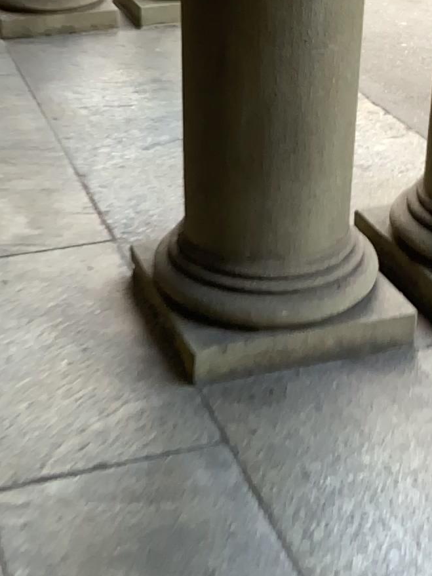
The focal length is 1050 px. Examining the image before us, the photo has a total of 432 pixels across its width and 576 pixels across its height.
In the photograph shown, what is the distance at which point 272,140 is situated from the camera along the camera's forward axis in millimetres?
2288

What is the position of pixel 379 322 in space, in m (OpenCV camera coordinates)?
(0.40, 0.08, 2.58)

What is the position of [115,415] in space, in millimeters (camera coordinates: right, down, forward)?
(-226, 284, 2362)

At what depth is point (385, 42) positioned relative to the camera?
4604 mm

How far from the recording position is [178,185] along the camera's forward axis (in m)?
3.32

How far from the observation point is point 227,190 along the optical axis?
2.41 metres

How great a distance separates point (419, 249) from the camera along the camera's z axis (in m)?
2.74

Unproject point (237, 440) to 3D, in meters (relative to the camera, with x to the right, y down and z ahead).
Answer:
(0.05, 0.33, 2.29)

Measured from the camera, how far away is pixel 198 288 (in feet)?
8.12

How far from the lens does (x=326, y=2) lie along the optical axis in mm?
2174

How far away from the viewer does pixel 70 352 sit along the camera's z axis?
2582 millimetres

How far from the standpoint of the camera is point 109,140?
377cm
